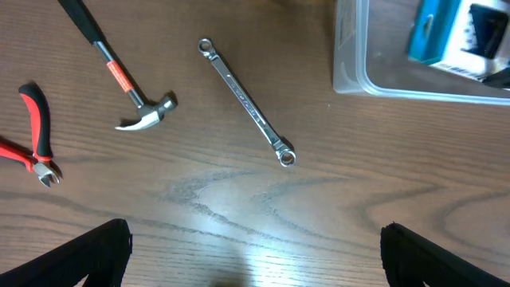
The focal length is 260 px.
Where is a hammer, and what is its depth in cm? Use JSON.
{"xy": [119, 76], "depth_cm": 27.1}
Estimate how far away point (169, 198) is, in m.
0.291
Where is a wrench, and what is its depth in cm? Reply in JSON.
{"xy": [247, 101], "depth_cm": 28.3}
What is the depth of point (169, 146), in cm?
28.7
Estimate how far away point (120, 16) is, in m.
0.276
